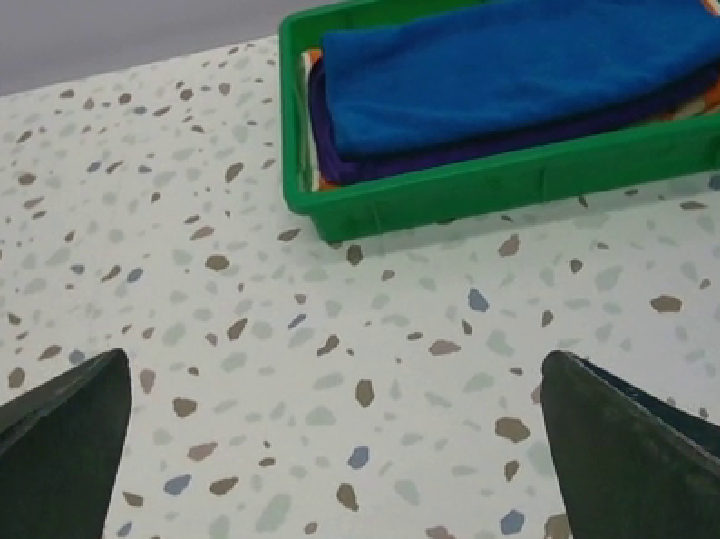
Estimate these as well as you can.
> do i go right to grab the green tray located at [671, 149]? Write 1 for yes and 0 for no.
1
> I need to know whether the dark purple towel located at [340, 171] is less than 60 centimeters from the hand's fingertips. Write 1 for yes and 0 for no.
1
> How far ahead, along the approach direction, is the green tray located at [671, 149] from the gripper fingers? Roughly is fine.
31 centimeters.
